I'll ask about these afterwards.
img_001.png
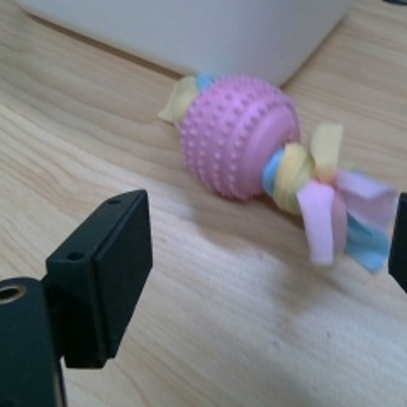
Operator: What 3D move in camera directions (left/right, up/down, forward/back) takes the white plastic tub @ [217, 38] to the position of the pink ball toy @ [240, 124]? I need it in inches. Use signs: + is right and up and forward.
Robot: 0.5, -2.3, -1.9
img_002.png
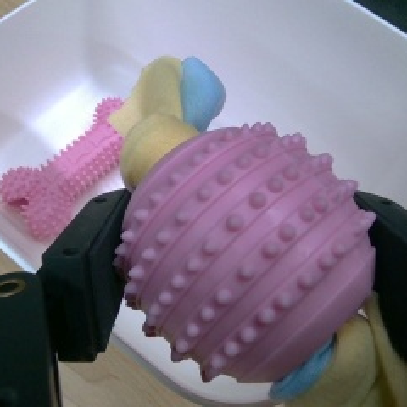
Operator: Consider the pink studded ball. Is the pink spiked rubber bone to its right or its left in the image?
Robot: left
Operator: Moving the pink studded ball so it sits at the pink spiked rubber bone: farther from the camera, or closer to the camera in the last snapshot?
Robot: farther
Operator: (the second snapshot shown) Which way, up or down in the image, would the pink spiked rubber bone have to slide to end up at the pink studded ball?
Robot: down
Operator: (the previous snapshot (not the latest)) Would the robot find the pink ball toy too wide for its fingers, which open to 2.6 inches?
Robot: No
